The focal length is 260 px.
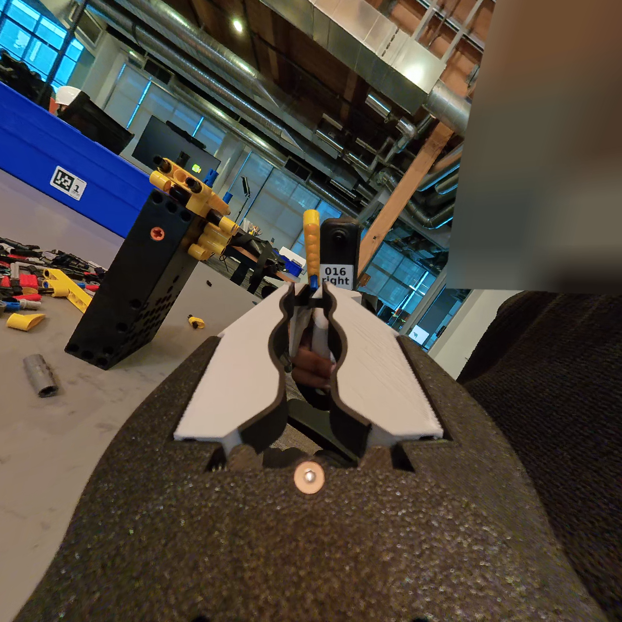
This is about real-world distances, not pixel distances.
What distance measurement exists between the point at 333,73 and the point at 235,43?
5.780ft

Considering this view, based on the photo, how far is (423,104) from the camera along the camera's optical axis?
228.9 centimetres

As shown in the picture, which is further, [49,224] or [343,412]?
[49,224]

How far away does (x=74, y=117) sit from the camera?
1476mm

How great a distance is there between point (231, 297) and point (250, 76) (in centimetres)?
502.3

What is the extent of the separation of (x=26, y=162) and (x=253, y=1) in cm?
428.5

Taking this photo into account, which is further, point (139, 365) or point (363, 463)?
point (139, 365)

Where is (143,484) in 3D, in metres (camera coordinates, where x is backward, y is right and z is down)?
(-0.054, -0.035, 0.036)

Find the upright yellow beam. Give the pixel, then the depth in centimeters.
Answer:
(311,244), 13.5 centimeters

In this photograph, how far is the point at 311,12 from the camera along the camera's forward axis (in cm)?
209.2

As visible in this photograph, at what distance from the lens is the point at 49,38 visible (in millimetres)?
4856

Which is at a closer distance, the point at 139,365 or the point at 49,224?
the point at 139,365

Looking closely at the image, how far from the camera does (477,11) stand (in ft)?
7.16

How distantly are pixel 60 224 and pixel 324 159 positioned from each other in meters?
5.41

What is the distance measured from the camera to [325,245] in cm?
29.1

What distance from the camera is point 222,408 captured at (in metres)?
0.07

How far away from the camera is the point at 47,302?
176 millimetres

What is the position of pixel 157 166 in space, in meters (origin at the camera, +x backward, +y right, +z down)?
(-0.121, -0.071, -0.067)
